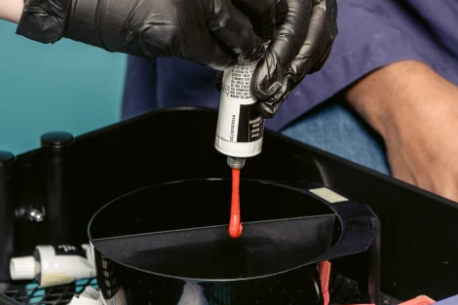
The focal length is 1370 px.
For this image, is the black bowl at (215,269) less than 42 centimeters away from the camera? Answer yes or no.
no

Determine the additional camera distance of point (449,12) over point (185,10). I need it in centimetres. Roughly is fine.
37

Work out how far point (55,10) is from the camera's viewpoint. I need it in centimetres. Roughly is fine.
94

